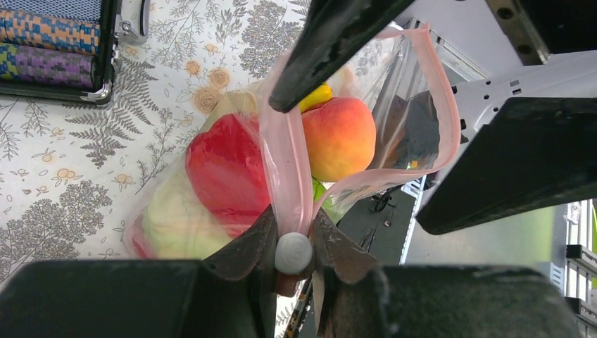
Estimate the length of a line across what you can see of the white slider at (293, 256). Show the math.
Real span ≈ 1.5 cm
Endpoints: (292, 275), (295, 232)
Apparent span = √((295 − 292)² + (275 − 232)²) = 43 px
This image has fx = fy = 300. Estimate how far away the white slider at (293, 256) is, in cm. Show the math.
Distance = focal length × real span ÷ apparent span = 300 × 1.5 ÷ 43 = 10.5 cm
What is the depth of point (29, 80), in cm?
32.8
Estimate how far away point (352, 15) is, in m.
0.07
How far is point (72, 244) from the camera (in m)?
0.33
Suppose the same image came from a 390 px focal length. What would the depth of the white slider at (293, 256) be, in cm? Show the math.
Distance = focal length × real span ÷ apparent span = 390 × 1.5 ÷ 43 = 13.6 cm
